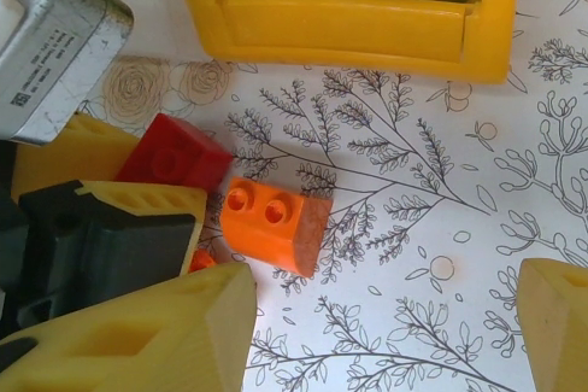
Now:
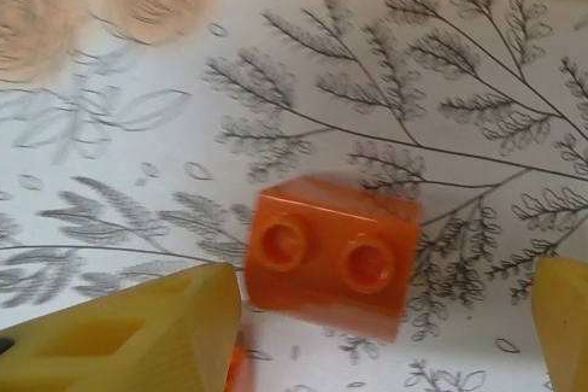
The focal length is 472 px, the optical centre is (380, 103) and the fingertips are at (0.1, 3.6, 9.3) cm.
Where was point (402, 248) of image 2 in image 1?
[296, 206]
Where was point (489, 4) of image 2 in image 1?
[380, 86]
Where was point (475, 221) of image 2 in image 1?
[362, 212]
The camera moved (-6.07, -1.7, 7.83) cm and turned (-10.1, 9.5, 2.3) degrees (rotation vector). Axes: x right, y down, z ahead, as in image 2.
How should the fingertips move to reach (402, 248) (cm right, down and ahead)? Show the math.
Same point in image 1: (296, 206)
Lens distortion: small
Without the rotation = (296, 206) rotated by (10.1, -9.5, -2.3) degrees = (218, 129)
Disparity in x = 218 - 402 = -184 px
Pixels from centre = 218 - 380 = -162 px
Depth = (focal length * move right - pixels from centre * move ahead) / disparity = (472 * (-6.07) - (-162) * 7.83) / (-184) = (-2865.04 - (-1268.46)) / (-184) = -1596.58 / (-184) = 8.7 cm
Right of the camera = (x - centre x) * depth / focal length = (402 - 380) * 8.7 / 472 = 0.4 cm
Down from the camera = (y - centre y) * depth / focal length = (248 - 103) * 8.7 / 472 = 2.7 cm
From the fingertips = (right, down, depth) - fingertips = (0.4, 2.7, 8.7) - (0.1, 3.6, 9.3) = (0.3, -0.9, -0.6) cm
Between the fingers? maybe
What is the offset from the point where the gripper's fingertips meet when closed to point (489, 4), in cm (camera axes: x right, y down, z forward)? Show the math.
Same point in image 1: (380, 86)
Lens distortion: small
Without the rotation = (380, 86) rotated by (10.1, -9.5, -2.3) degrees = (297, 2)
Disparity in x = 297 - 489 = -192 px
Pixels from centre = 297 - 380 = -83 px
Depth = (focal length * move right - pixels from centre * move ahead) / disparity = (472 * (-6.07) - (-83) * 7.83) / (-192) = (-2865.04 - (-649.89)) / (-192) = -2215.15 / (-192) = 11.5 cm
Right of the camera = (x - centre x) * depth / focal length = (489 - 380) * 11.5 / 472 = 2.7 cm
Down from the camera = (y - centre y) * depth / focal length = (4 - 103) * 11.5 / 472 = -2.4 cm
From the fingertips = (right, down, depth) - fingertips = (2.7, -2.4, 11.5) - (0.1, 3.6, 9.3) = (2.6, -6.0, 2.2) cm
Between the fingers? no
